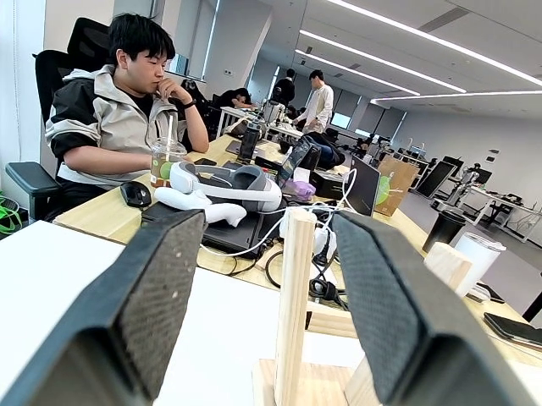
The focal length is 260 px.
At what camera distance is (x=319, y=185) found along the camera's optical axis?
121.0cm

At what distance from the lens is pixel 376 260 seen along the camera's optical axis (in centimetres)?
6.6

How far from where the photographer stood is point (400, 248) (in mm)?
66

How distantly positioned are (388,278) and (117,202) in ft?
2.105

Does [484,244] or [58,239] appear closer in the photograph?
[58,239]

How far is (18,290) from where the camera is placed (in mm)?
316

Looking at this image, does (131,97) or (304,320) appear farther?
(131,97)

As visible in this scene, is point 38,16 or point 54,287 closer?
point 54,287

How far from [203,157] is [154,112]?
0.265 metres

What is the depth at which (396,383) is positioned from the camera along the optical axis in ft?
0.185

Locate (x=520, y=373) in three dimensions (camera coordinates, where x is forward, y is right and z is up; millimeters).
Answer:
(483, 481, -315)

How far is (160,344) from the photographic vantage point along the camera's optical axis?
0.067 meters

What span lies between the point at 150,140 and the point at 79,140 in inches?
9.32

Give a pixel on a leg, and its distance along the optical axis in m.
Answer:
[295, 280], 0.234 m

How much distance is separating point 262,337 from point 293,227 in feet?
0.756

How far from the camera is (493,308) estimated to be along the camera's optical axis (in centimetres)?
70.5

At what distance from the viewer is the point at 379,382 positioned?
6.3 centimetres

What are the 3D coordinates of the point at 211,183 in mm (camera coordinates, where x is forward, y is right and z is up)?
(688, -156, 72)
